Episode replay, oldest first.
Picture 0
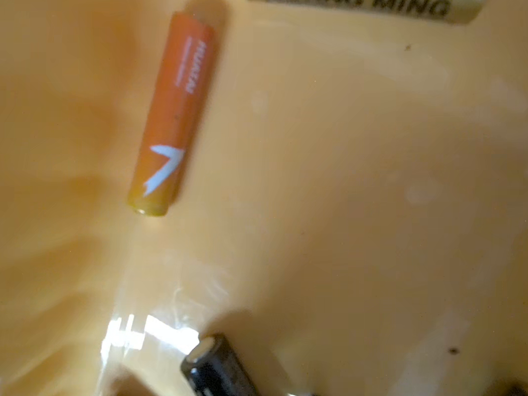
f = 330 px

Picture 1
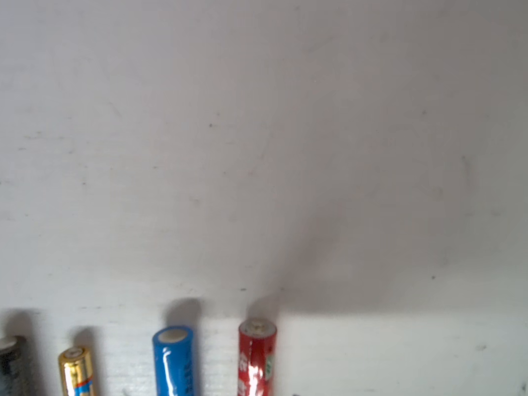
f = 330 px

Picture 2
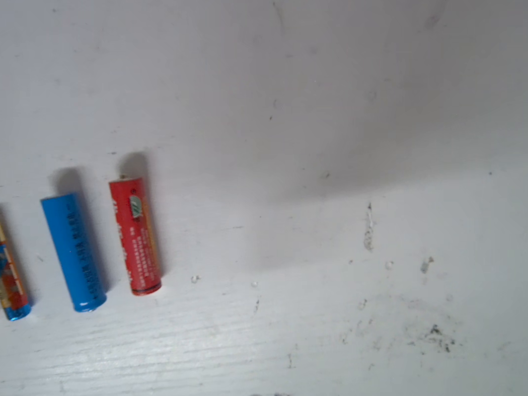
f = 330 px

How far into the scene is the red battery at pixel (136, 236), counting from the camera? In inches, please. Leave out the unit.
5
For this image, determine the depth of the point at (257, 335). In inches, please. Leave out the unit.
6
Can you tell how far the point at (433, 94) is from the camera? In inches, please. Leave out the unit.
6
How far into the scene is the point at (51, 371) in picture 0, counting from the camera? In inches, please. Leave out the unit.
3
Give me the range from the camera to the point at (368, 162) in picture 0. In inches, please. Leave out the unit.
3
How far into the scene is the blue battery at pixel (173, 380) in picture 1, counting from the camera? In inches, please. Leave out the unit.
4
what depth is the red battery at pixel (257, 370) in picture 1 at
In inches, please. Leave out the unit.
4
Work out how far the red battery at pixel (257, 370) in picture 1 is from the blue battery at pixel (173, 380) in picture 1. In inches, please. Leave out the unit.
1
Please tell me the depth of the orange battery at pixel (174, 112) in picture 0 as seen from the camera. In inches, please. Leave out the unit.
3
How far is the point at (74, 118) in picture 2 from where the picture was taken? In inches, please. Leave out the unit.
5
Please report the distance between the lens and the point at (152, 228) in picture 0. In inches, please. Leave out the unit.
4
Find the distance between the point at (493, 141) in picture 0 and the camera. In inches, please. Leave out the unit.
3
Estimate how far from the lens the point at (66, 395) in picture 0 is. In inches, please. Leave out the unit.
4
